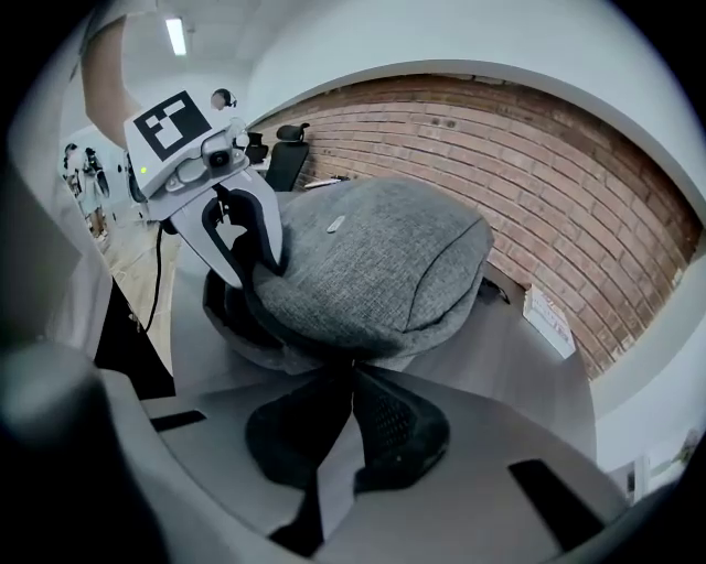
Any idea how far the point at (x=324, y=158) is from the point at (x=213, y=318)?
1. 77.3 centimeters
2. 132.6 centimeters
2.
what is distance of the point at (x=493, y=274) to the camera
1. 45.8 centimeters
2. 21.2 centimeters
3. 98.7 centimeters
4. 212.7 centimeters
1.
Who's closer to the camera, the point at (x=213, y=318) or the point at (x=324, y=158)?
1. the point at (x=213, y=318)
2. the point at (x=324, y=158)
1.
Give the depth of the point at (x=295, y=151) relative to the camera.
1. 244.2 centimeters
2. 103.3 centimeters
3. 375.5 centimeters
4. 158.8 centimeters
2.
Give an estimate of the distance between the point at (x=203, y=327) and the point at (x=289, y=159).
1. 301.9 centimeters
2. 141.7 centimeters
2.
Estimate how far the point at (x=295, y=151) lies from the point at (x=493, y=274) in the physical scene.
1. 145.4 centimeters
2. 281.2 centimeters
1.
